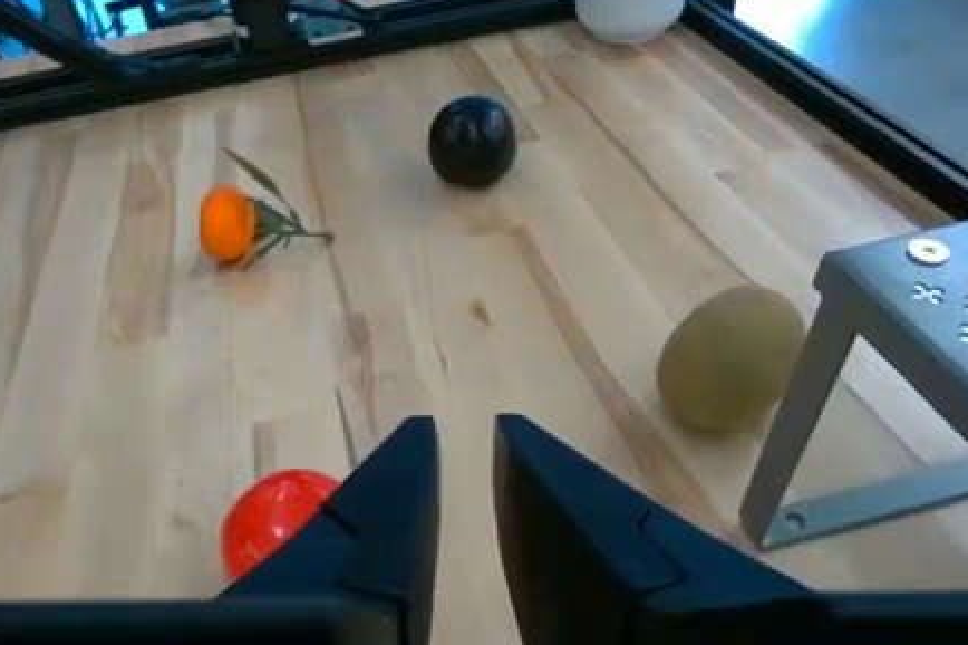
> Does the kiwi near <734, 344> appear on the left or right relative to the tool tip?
right
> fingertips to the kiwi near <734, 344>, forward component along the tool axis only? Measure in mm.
183 mm
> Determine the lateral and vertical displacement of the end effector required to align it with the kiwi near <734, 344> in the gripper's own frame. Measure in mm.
right 123 mm, then down 56 mm
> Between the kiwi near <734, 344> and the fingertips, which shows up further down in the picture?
the fingertips
